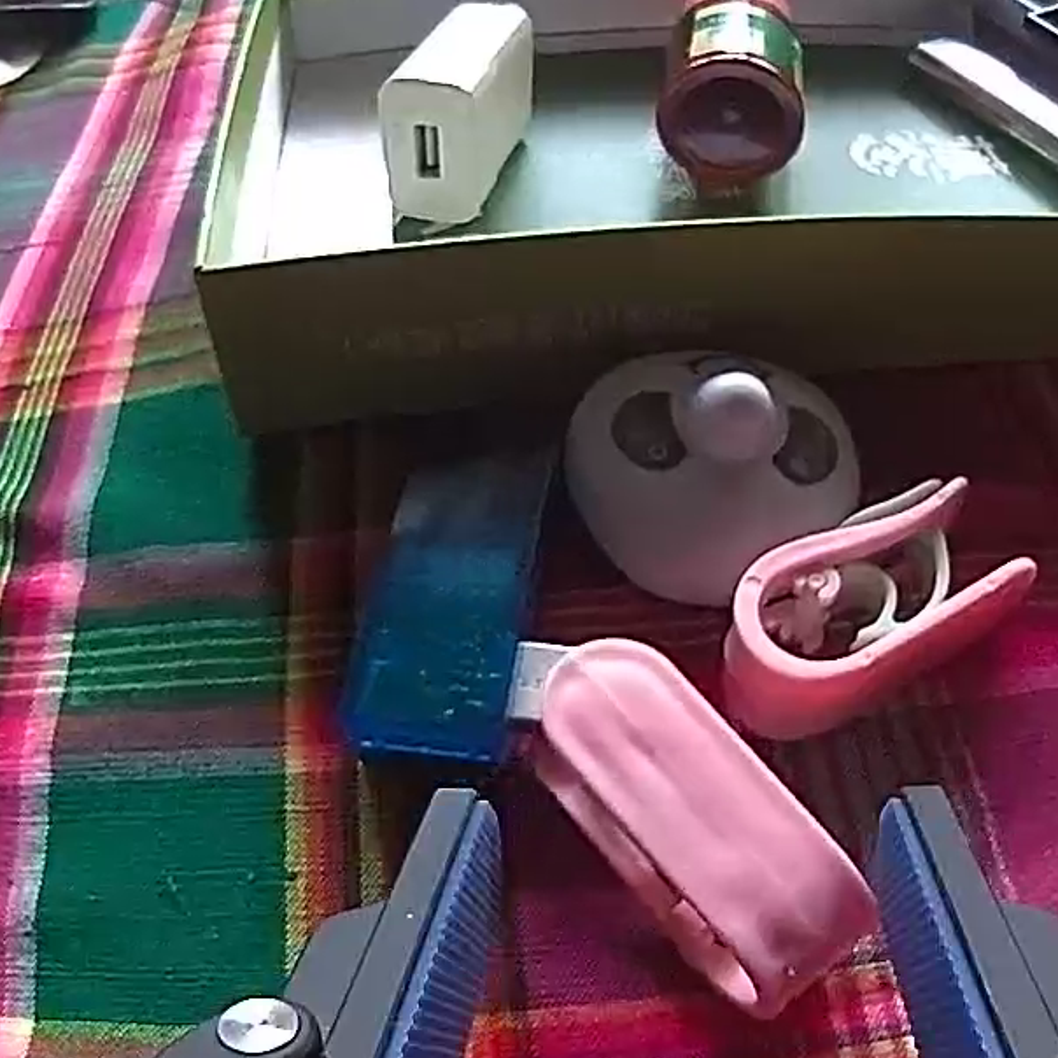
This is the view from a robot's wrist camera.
Input: If this shot were printed on clear film and looked at from the back, would the white charger appear on the left or right of the pink clip? Answer in JSON.
Output: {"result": "right"}
Input: If the image is read out row by row starting from the top, is the white round gadget reached before the white charger? Answer in JSON.
Output: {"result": "no"}
Input: A shout from the camera bounces off each object. Which of the white round gadget or the silver stick seen at column 1036, row 121 sends its echo back slower? Answer in JSON.
Output: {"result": "the silver stick"}
Input: In a copy of this image mirrored top-to-bottom, is the white round gadget to the left or right of the silver stick seen at column 1036, row 121? Answer in JSON.
Output: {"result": "left"}
Input: If the camera's view of one object were obstructed by the other after lining them up, which would be doing the obstructing, the pink clip or the silver stick seen at column 1036, row 121? Answer in JSON.
Output: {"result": "the pink clip"}
Input: Suppose the camera were aimed squarely at the white charger. Which way, right or left, should it pan to center the white round gadget? Answer in JSON.
Output: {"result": "right"}
